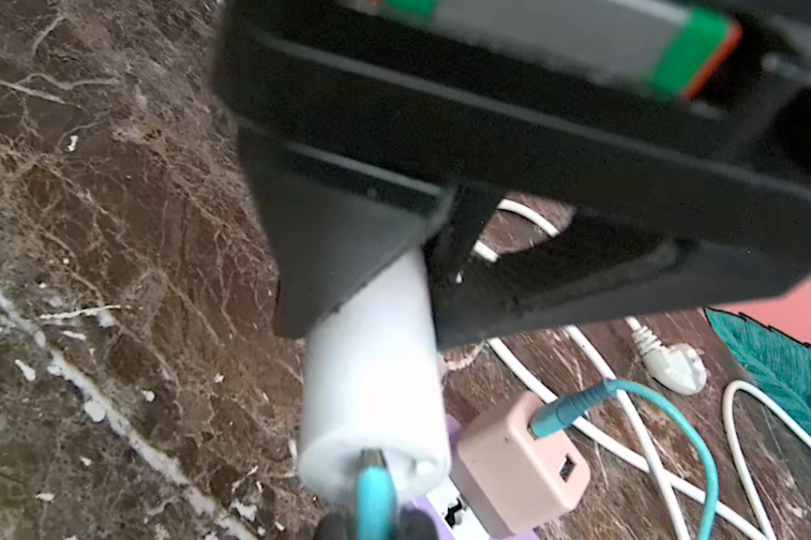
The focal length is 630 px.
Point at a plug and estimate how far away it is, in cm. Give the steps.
Location: (520, 474)
Endpoints: (468, 503), (566, 434)
Span in pixels = sqrt((566 - 468)^2 + (503 - 434)^2) = 120 px
Physical span ≈ 5.0 cm
Distance from the camera = focal length * physical span / span in pixels = 630 * 5.0 / 120 = 26.2 cm
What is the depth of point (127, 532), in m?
0.216
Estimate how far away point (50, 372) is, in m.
0.231
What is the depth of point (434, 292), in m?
0.123
